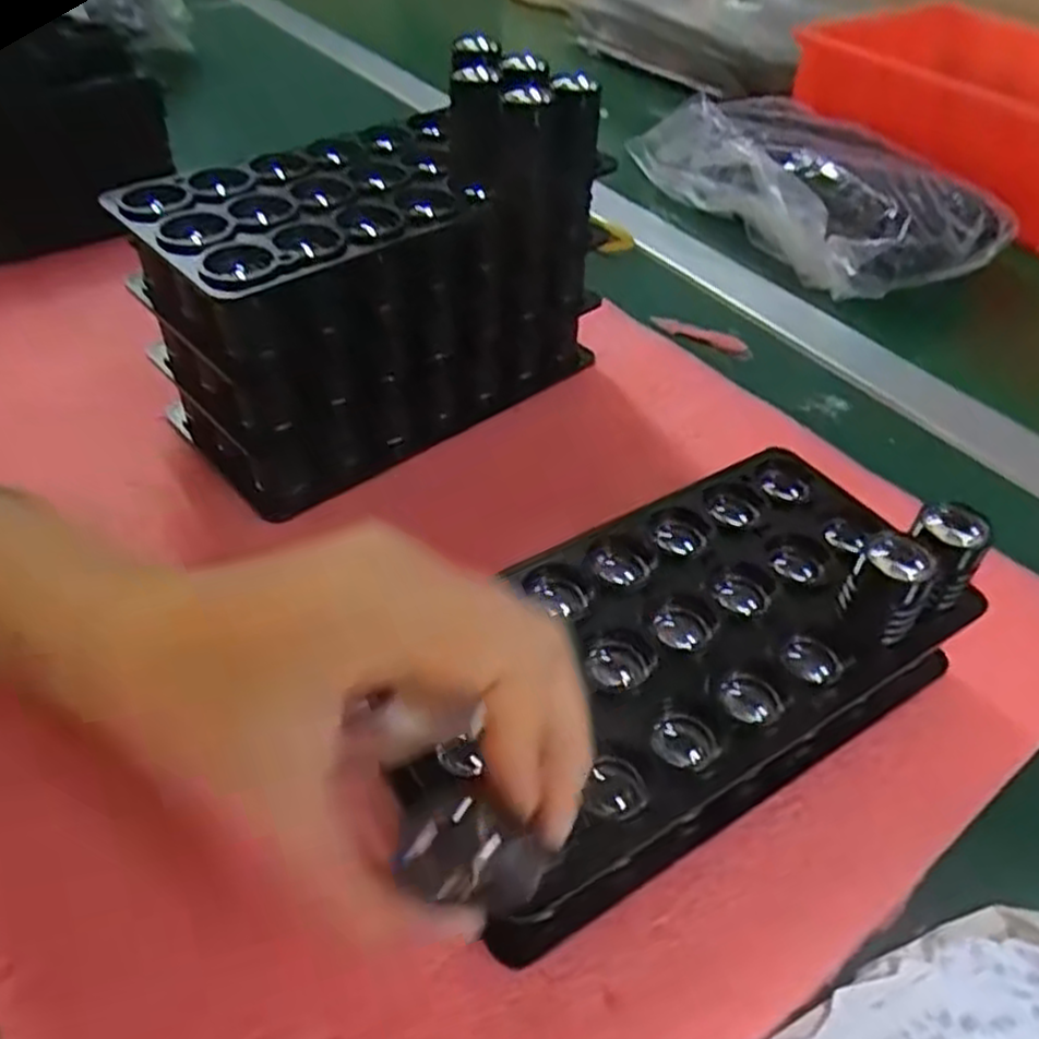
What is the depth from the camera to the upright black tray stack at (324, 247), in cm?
37.4
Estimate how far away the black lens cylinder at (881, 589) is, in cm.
26.3
